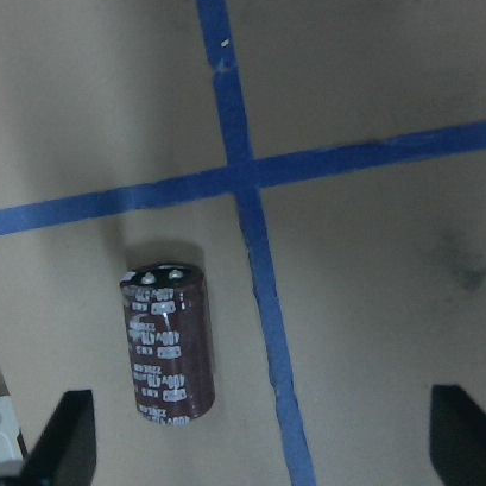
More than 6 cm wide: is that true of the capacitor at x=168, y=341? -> No.
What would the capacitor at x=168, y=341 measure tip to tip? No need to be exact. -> Approximately 6 cm.
